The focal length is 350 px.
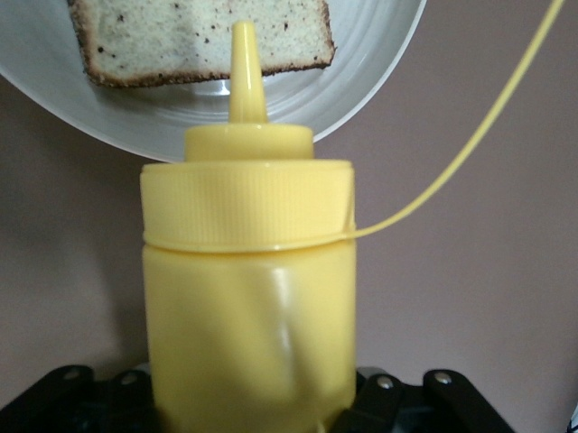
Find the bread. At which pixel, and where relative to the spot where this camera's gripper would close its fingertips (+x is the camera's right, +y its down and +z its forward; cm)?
[199,36], offset (-2.8, -13.7, -1.7)

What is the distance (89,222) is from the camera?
175mm

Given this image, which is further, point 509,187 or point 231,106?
point 509,187

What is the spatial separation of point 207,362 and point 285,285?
26mm

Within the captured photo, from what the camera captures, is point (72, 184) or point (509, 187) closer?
point (72, 184)

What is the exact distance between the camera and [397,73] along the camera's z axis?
0.204 metres

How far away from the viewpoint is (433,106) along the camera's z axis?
0.222 meters

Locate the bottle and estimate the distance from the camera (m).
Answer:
[248, 289], 0.077 m

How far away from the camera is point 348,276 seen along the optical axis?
9.3 cm

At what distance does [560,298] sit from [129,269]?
0.413 metres

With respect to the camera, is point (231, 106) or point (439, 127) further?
point (439, 127)

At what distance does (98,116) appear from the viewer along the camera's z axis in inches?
5.65

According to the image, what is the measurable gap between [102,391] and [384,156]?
7.44 inches

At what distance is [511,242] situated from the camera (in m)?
0.300

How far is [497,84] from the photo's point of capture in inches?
9.18

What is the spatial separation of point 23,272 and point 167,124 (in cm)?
10.5

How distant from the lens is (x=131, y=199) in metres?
0.178

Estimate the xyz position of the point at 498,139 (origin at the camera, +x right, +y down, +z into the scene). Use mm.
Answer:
(150, -57, 251)

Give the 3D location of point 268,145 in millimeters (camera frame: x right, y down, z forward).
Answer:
(-5, -17, 84)
